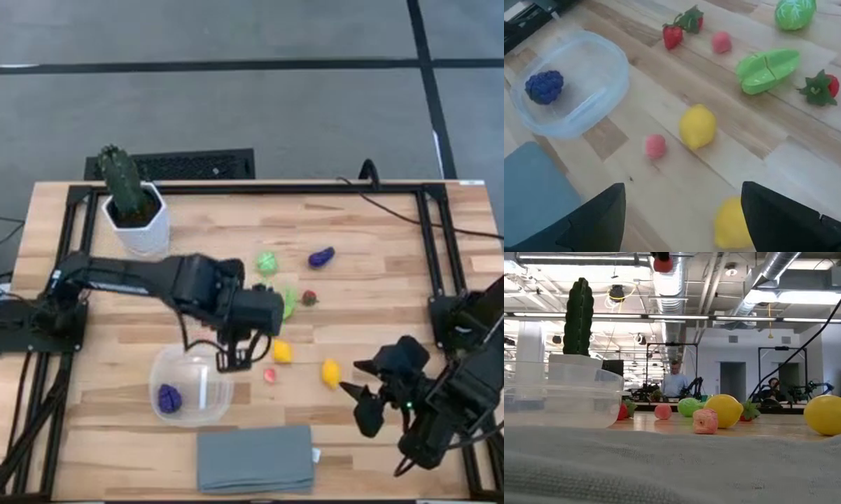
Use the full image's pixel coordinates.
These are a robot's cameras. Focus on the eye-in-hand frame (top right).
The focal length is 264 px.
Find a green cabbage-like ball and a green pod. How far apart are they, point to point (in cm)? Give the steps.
Green cabbage-like ball: pixel (794, 13), depth ≈ 33.5 cm
Green pod: pixel (767, 68), depth ≈ 30.5 cm
Offset in the image plane ≈ 9.3 cm
Depth offset = 33.5 − 30.5 = 3.0 cm
Distance = √(offset in the image plane² + depth offset²) = √(9.3² + 3.0²) = 9.8 cm
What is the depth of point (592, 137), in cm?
37.6
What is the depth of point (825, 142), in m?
0.28
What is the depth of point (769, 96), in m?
0.33
